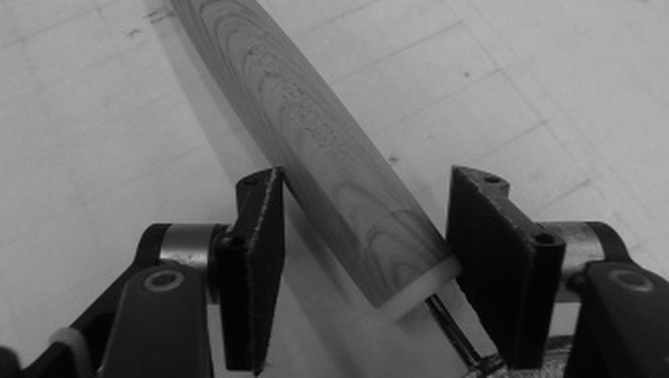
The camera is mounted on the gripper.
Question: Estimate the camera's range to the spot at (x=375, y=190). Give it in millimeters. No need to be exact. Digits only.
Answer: 94

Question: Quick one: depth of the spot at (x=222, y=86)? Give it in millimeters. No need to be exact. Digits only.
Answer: 116

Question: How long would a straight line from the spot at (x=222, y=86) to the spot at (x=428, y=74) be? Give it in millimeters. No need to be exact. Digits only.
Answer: 58

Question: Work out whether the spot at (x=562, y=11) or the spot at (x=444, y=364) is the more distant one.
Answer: spot at (x=562, y=11)

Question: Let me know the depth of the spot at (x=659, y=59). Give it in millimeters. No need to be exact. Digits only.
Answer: 132

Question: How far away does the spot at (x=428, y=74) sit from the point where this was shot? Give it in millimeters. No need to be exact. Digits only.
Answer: 127

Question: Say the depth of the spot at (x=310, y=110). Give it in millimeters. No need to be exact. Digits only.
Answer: 96

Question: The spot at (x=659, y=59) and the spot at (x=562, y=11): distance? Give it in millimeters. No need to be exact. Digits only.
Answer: 31

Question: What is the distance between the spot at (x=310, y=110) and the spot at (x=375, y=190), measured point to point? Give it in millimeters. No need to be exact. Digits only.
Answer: 22

